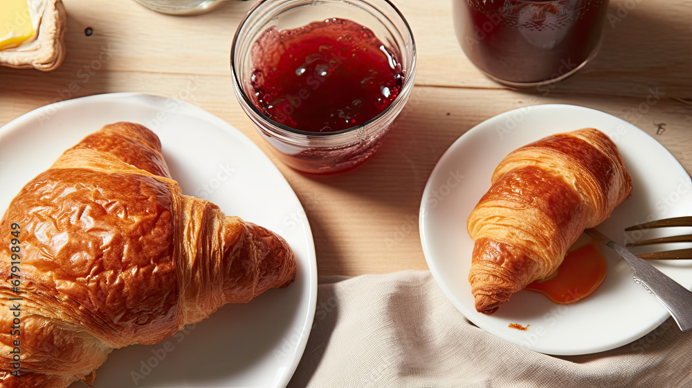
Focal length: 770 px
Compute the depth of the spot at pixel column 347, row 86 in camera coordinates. 40.3 centimeters
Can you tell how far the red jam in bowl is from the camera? 40.2 centimeters
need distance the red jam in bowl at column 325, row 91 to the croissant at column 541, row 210 12.6 centimeters
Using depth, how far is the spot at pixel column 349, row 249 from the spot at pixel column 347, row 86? 9.0 centimeters
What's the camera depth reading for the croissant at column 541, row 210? 38.2 centimeters
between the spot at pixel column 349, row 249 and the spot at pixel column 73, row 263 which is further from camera the spot at pixel column 349, row 249
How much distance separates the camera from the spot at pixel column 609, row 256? 40.5 centimeters
